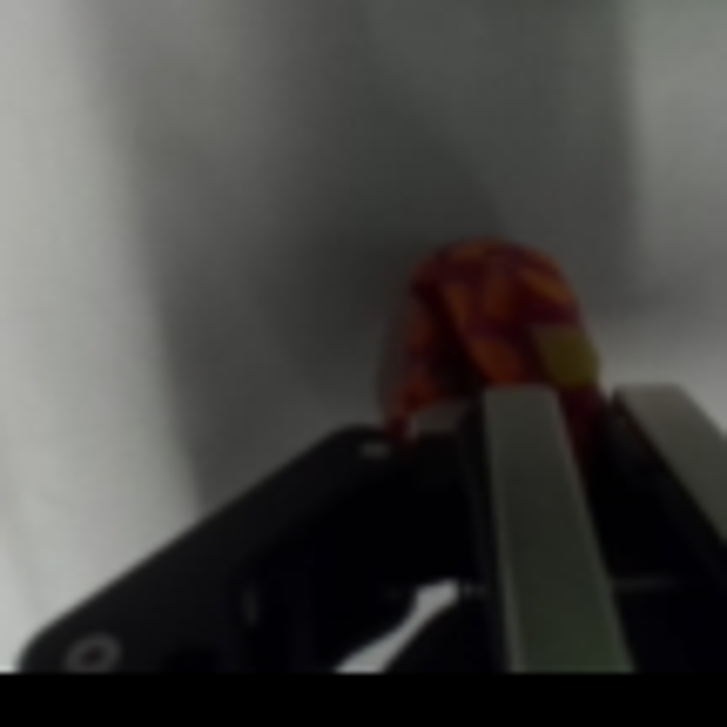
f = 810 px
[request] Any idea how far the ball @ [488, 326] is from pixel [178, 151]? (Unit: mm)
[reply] 75mm
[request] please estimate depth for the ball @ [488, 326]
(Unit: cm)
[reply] 14cm
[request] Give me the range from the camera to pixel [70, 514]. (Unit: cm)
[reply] 20cm
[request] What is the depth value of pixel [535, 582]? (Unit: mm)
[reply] 83mm
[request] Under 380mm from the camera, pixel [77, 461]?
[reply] yes
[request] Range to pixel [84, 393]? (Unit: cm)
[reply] 18cm
